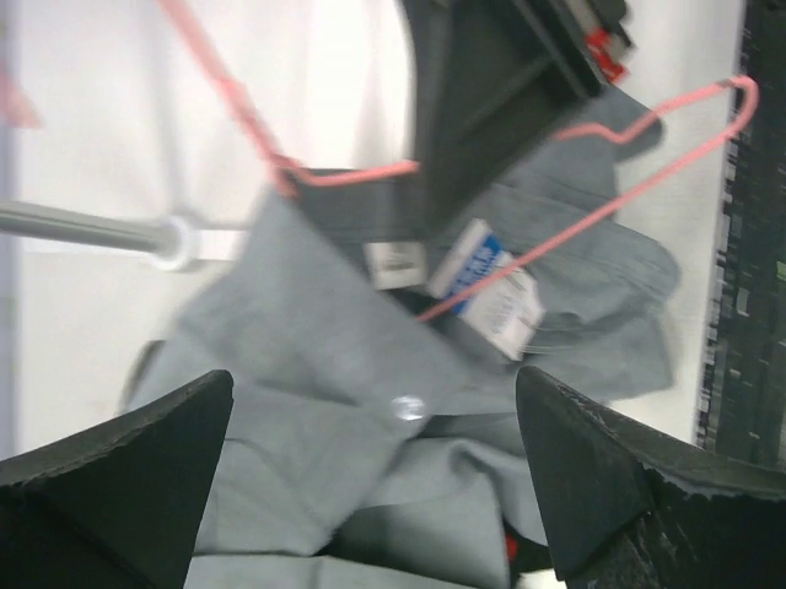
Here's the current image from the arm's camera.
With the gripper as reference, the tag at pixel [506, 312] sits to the right.
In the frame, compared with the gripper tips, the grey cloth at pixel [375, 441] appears lower.
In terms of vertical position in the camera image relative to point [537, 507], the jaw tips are further up.
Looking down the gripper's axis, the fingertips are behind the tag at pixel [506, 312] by 12.1cm.
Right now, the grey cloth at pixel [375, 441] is 18.3cm from the gripper tips.
